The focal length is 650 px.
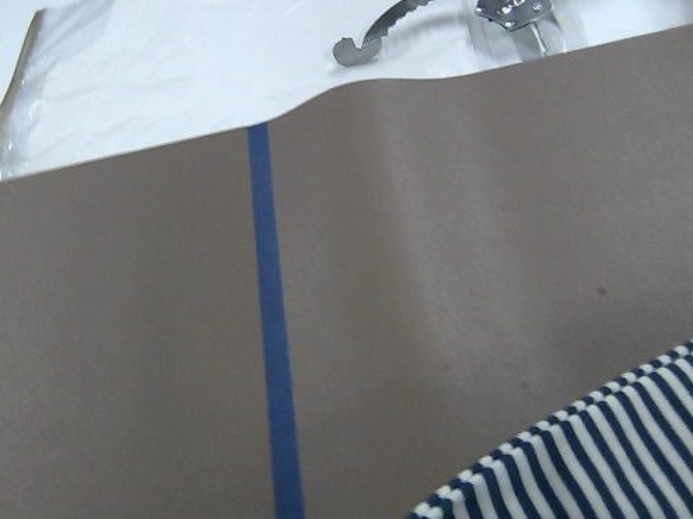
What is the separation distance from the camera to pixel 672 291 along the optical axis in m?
0.234

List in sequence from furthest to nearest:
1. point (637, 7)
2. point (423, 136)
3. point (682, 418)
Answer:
1. point (637, 7)
2. point (423, 136)
3. point (682, 418)

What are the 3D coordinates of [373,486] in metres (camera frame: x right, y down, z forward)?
(0.009, 0.075, 0.218)

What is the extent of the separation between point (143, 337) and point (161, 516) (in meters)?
0.070

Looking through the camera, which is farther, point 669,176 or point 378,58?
point 378,58

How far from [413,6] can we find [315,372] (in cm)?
31.5

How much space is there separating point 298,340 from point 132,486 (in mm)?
78

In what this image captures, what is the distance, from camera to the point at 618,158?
264 mm

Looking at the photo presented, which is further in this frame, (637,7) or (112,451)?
(637,7)

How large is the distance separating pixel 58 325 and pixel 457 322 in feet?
0.542

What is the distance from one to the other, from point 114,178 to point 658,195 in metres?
0.238

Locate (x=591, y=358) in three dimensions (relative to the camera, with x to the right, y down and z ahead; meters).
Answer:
(0.083, 0.034, 0.227)

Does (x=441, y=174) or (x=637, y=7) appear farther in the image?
(x=637, y=7)

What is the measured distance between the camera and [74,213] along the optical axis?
0.988ft

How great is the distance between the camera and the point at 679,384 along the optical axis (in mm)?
191

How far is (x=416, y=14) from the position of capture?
475 millimetres

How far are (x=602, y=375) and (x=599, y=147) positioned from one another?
9.7cm

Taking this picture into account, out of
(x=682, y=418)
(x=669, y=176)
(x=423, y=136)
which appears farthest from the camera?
(x=423, y=136)

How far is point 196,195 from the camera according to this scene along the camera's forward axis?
0.962 feet

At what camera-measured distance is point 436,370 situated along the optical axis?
0.234 m

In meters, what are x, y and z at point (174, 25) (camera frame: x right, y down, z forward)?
(-0.141, -0.191, 0.520)

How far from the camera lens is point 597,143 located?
0.884 ft

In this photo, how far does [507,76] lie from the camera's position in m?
0.295
